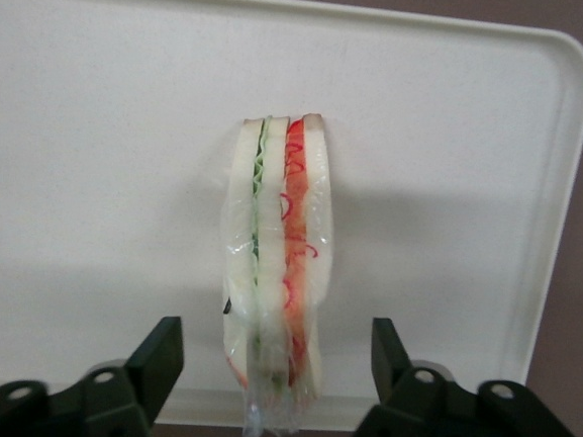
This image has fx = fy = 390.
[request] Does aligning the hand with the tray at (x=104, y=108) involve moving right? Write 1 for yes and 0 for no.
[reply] 0
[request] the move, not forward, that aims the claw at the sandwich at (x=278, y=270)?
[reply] 0.0 inches to the left, 0.8 inches up
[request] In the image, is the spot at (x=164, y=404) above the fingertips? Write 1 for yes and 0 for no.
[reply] 0
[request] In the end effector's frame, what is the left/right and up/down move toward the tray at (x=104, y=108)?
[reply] 4.1 inches to the left, 3.8 inches up
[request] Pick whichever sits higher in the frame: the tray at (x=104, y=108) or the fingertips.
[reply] the tray at (x=104, y=108)
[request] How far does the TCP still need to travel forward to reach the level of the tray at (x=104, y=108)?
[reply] 3.0 inches
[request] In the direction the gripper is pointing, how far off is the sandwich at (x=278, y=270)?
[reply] 0.5 inches
